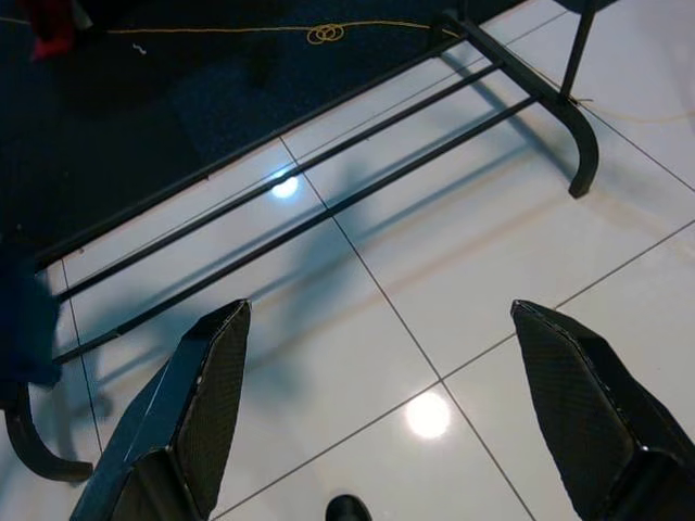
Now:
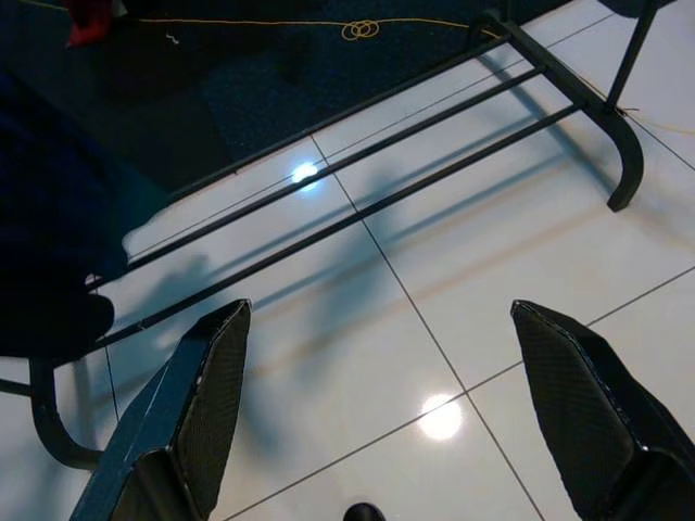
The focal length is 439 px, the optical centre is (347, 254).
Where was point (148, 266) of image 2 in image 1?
[120, 274]
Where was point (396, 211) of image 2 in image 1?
[367, 207]
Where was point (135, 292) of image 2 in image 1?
[109, 301]
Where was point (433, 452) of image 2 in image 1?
[412, 440]
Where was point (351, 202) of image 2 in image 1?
[321, 200]
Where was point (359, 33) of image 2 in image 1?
[325, 36]
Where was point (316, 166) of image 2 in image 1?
[286, 168]
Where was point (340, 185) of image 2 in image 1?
[310, 184]
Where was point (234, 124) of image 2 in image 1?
[203, 130]
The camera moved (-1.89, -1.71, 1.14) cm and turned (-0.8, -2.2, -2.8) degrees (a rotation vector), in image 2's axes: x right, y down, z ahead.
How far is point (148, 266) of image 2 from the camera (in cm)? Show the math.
In image 1: (120, 274)
Lens distortion: small
Corrected for the turn = (120, 274) rotated by (0.8, 2.2, 2.8) degrees = (140, 257)
Disparity in y = 257 - 266 = -9 px, too small to triangulate
Estimated depth ≈ 86.7 cm
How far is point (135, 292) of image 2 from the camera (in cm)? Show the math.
In image 1: (109, 301)
Lens distortion: small
Corrected for the turn = (109, 301) rotated by (0.8, 2.2, 2.8) degrees = (129, 283)
Disparity in y = 283 - 292 = -9 px, too small to triangulate
Estimated depth ≈ 84.6 cm
